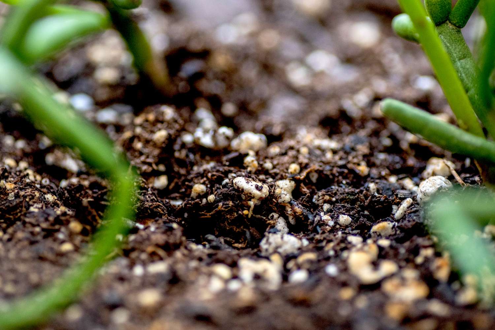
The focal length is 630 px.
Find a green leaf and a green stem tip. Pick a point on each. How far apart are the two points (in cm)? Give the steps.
Green leaf: at (59, 33), depth ≈ 7.7 cm
Green stem tip: at (405, 27), depth ≈ 7.0 cm
Gap in the image plane ≈ 4.1 cm
Depth gap = 7.7 − 7.0 = 0.7 cm
Total distance = √(gap in the image plane² + depth gap²) = √(4.1² + 0.7²) = 4.2 cm
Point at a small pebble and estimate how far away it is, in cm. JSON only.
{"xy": [249, 142], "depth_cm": 8.3}
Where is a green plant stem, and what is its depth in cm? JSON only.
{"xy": [141, 49], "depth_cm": 8.7}
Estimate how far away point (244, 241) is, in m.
0.07
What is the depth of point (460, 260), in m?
0.06
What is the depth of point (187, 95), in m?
0.09
